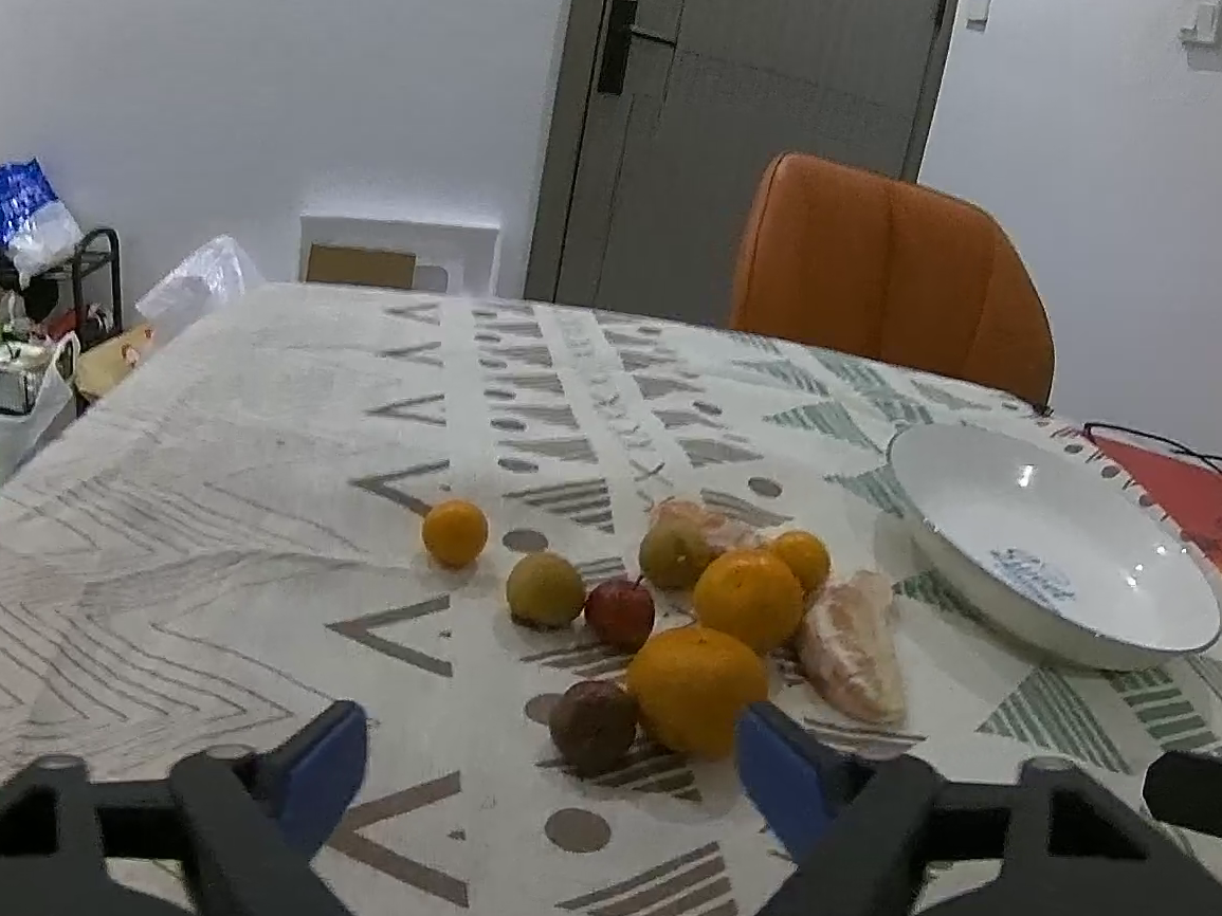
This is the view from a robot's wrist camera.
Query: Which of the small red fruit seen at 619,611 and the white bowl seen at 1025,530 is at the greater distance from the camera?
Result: I'd go with the white bowl.
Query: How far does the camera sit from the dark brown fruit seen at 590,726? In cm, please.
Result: Approximately 22.1 cm.
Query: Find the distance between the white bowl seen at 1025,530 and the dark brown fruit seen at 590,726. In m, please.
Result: Looks like 0.321 m.
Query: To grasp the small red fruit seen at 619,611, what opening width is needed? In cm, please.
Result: I'd put it at 2.5 cm.
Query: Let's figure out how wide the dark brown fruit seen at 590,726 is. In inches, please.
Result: 1.0 in wide.
